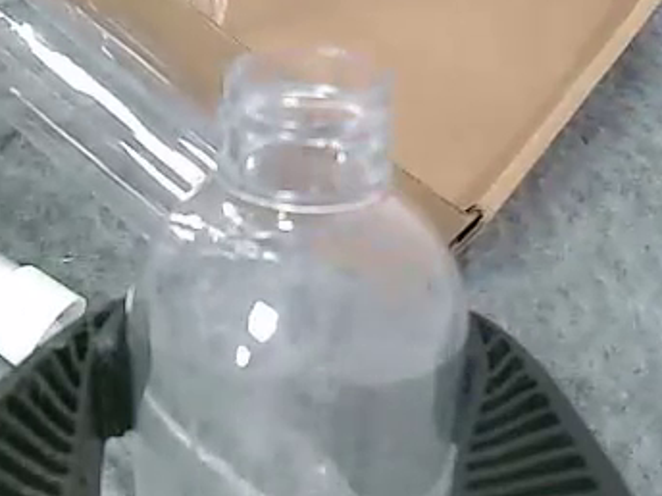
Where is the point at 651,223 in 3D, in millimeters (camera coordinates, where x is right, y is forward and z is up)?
(101, 285, 8)

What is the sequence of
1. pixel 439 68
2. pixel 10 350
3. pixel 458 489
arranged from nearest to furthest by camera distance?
1. pixel 458 489
2. pixel 10 350
3. pixel 439 68

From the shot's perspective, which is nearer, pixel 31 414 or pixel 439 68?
pixel 31 414

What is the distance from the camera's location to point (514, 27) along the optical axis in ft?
0.982

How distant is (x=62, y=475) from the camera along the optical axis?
9.7 cm

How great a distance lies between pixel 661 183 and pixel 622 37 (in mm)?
72

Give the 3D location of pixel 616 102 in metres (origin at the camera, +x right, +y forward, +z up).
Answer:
(0.097, 0.300, 0.050)

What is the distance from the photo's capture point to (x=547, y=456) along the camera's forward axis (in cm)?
10.3

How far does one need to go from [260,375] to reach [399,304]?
0.022 m

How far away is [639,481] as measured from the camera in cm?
25.2

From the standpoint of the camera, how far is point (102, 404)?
11.7cm

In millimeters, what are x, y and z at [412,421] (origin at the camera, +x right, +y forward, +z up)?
(11, 124, -24)

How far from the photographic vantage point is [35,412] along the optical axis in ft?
0.340

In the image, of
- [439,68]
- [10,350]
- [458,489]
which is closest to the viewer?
[458,489]

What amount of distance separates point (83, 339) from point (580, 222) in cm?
19.6

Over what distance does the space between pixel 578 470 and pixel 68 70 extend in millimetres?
199

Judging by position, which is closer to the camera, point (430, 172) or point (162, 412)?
point (162, 412)

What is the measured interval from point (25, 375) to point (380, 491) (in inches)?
2.07

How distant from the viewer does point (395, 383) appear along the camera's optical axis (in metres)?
0.121

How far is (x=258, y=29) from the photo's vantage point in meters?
0.275

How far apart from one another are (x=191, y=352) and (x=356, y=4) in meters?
0.196

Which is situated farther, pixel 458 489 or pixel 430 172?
pixel 430 172

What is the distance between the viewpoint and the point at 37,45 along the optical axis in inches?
9.89
